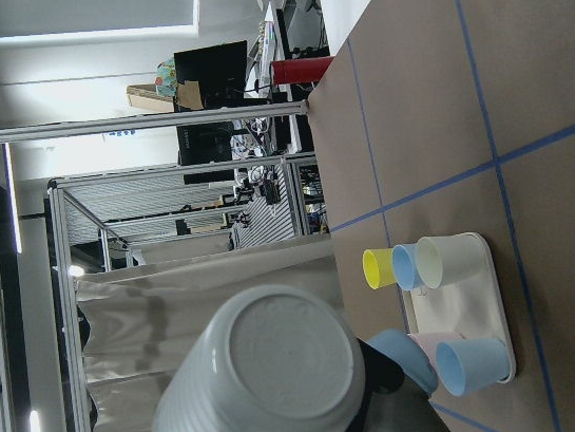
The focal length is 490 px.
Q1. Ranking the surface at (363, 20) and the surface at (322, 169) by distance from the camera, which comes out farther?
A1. The surface at (322, 169).

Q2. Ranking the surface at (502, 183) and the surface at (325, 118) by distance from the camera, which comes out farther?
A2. The surface at (325, 118).

